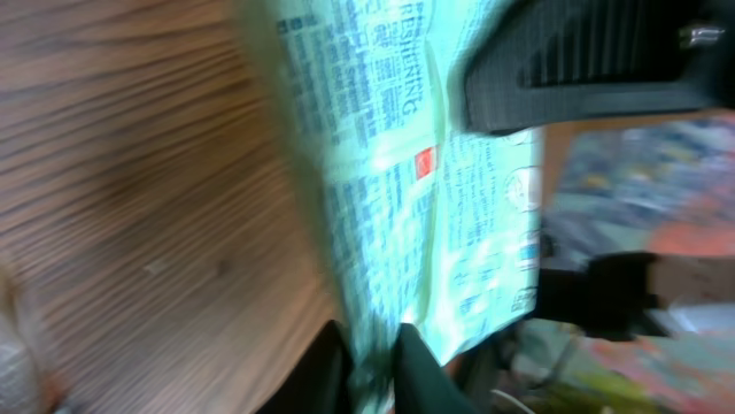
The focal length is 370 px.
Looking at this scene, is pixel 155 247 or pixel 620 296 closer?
pixel 155 247

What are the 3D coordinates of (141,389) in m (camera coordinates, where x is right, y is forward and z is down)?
(-0.098, 0.160, 0.078)

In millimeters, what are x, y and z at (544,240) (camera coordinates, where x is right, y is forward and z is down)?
(248, 523, 46)

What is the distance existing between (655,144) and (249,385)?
3.044 feet

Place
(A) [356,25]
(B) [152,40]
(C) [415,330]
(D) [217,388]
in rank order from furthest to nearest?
(D) [217,388] → (B) [152,40] → (C) [415,330] → (A) [356,25]

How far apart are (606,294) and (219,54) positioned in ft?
1.328

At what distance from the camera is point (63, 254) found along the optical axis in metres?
0.140

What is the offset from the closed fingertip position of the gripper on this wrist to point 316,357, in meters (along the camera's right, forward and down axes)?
(-0.009, -0.023, -0.005)

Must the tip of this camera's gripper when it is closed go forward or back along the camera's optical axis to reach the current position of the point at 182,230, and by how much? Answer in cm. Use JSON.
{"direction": "forward", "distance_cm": 8.0}

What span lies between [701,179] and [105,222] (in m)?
1.020

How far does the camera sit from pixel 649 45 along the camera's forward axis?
9.4 centimetres

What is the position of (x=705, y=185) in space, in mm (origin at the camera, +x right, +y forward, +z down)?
(706, 773, -48)

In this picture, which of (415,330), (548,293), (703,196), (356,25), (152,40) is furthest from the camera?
(703,196)

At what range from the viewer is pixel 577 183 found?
35.37 inches

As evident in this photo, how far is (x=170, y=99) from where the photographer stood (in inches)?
6.78

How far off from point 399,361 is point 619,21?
0.093 metres

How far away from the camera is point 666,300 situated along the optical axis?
33.7 centimetres

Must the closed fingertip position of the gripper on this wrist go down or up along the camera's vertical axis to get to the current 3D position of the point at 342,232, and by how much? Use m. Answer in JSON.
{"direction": "up", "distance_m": 0.029}

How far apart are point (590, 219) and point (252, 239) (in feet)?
3.038

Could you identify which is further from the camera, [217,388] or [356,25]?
[217,388]

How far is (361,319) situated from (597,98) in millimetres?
80

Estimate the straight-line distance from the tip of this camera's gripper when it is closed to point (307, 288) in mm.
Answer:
144

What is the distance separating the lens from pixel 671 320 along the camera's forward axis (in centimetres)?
33.1

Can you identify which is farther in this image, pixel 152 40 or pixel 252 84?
pixel 252 84

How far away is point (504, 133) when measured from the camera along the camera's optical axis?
0.318ft

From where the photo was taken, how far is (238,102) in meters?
0.199

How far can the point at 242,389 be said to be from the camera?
0.198 m
